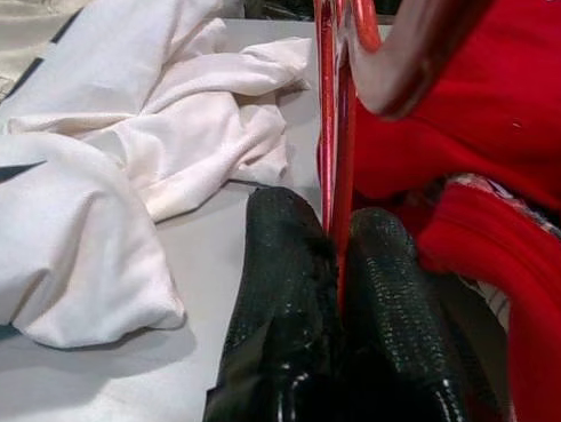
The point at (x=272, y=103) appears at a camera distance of 38.2 cm.
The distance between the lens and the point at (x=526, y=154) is 17.2 cm.
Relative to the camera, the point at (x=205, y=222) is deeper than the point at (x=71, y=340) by 7.6 cm.
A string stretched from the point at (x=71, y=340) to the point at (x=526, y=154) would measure 19.6 cm.
